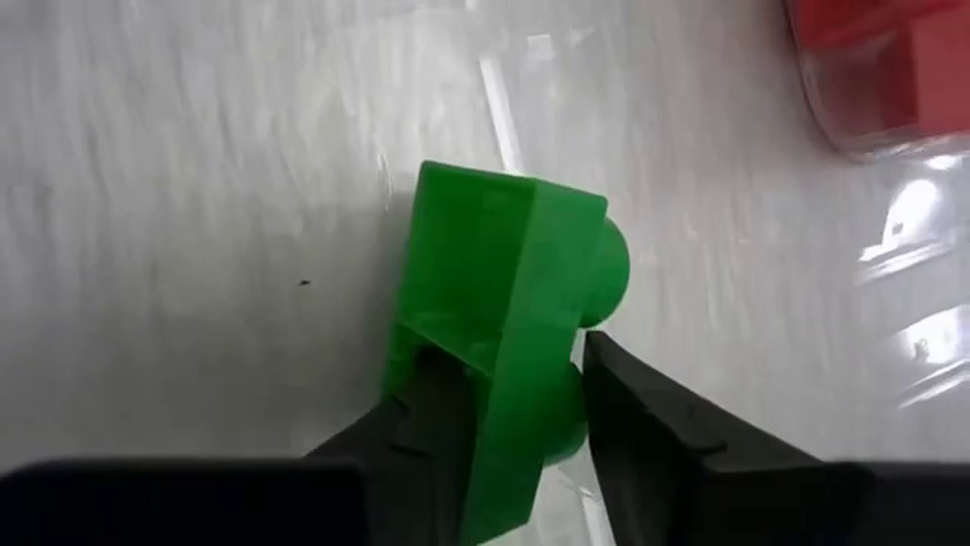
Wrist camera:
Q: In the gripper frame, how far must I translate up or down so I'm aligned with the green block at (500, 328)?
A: 2.0cm up
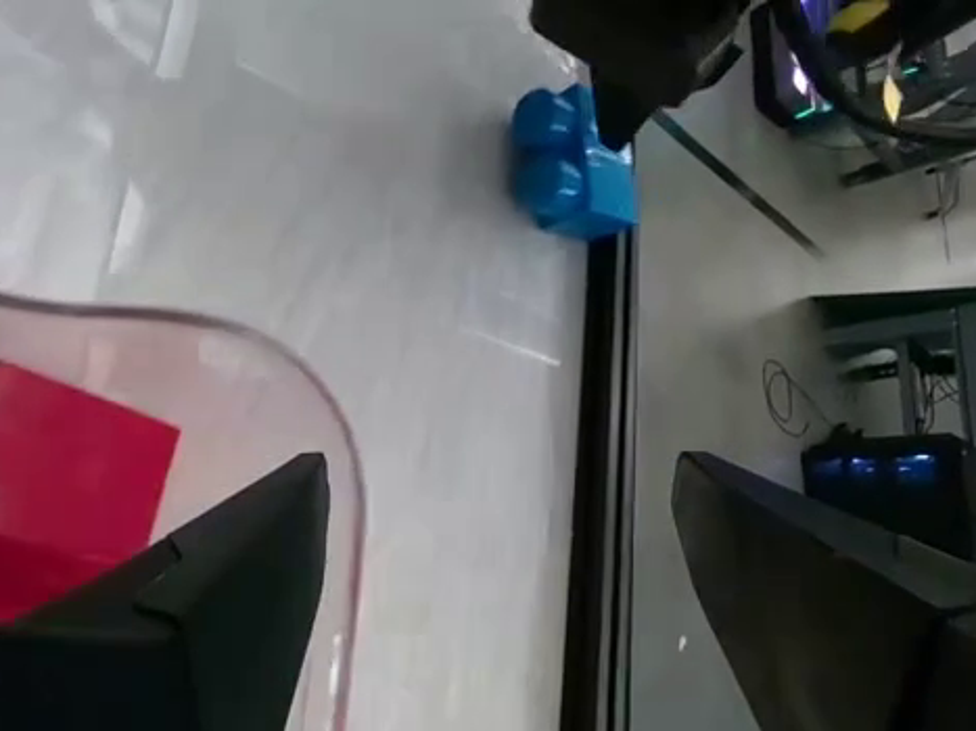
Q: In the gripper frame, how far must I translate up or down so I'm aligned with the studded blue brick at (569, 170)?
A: 3.6cm up
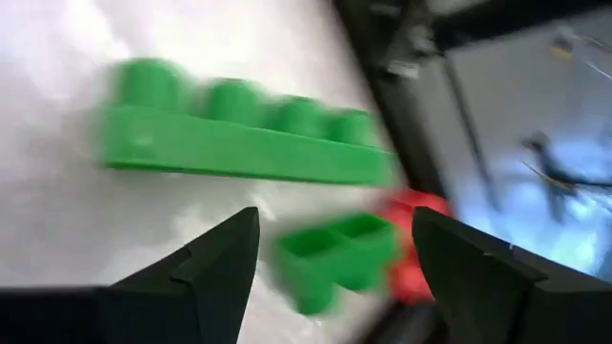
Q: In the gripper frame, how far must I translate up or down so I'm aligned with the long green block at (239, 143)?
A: 2.1cm up
